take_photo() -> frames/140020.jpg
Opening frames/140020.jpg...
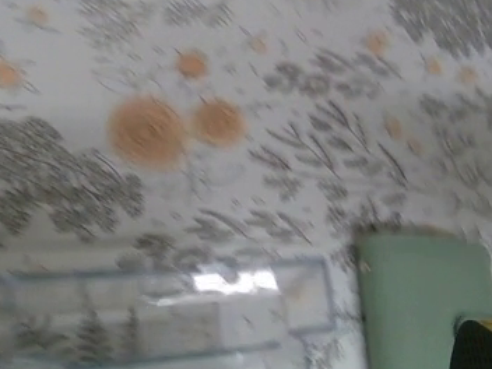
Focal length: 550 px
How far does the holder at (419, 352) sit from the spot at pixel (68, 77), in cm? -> 22.8cm
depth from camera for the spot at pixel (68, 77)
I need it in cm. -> 27.5cm
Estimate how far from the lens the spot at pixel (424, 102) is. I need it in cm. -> 37.6cm
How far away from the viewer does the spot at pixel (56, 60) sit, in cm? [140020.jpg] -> 27.6cm
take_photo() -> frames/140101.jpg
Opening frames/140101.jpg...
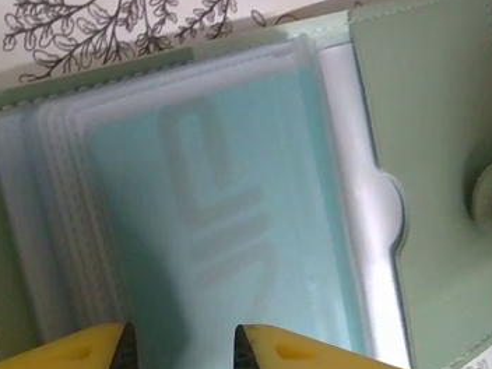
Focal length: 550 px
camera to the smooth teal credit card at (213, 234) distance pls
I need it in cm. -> 11.2cm
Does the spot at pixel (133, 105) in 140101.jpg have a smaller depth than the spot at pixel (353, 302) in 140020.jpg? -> yes
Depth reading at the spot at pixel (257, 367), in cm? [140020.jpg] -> 26.4cm
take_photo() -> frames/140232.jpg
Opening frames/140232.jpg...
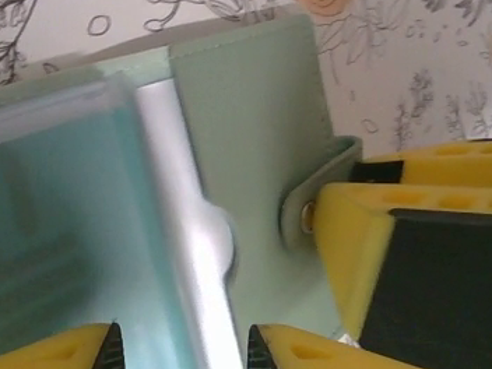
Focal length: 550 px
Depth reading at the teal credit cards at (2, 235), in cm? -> 10.3cm
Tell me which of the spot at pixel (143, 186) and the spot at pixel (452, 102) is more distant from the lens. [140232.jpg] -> the spot at pixel (452, 102)
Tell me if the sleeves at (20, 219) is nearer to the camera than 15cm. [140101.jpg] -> yes
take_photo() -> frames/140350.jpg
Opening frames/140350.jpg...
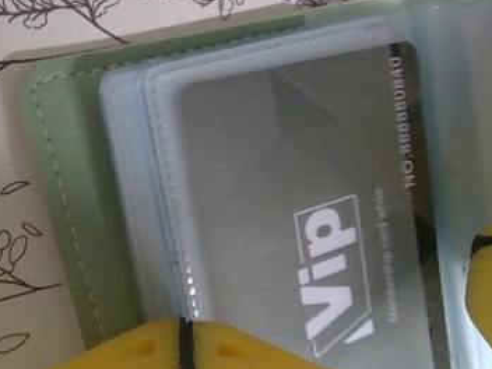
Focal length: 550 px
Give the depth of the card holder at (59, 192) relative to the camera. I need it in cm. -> 9.2cm
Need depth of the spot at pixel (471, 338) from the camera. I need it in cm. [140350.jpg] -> 13.5cm
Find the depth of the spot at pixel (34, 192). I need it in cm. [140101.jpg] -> 9.5cm
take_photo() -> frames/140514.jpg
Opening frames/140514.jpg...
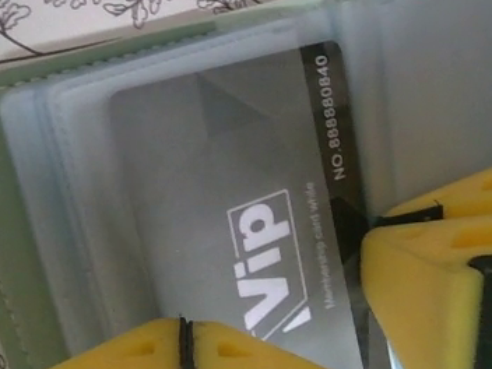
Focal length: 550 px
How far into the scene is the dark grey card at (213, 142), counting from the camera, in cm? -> 10.6cm
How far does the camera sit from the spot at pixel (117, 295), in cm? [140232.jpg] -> 12.3cm
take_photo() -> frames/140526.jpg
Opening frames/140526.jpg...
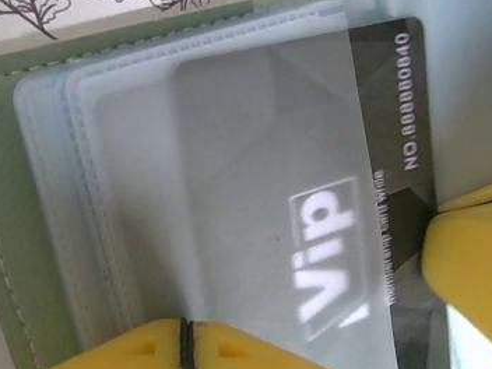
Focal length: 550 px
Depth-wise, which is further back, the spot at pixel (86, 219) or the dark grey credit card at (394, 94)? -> the dark grey credit card at (394, 94)
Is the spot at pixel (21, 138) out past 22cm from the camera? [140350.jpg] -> no
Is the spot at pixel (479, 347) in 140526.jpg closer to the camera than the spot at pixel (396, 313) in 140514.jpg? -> no
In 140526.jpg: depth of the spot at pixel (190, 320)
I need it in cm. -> 9.8cm
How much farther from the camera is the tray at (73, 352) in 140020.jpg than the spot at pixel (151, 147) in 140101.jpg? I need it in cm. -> 12.9cm
